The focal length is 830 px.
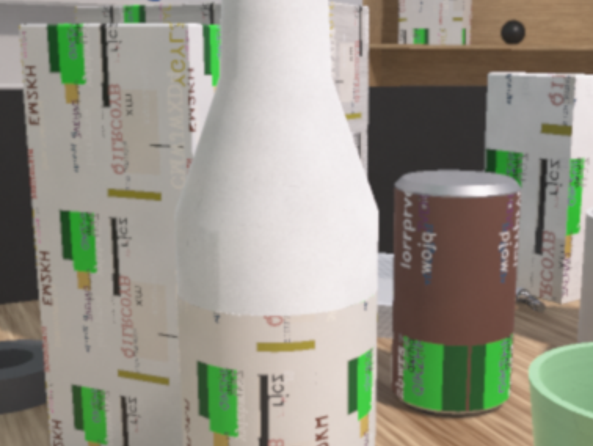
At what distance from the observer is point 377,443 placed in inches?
15.70

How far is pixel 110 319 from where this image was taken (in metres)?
0.34

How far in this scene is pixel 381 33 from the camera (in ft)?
6.67

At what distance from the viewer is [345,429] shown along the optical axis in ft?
0.78

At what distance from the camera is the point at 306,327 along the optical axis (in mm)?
225

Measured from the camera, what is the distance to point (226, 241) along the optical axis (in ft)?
0.73

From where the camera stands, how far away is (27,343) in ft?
1.63

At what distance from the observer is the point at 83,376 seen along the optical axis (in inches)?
13.71

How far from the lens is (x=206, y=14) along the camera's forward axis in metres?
0.43
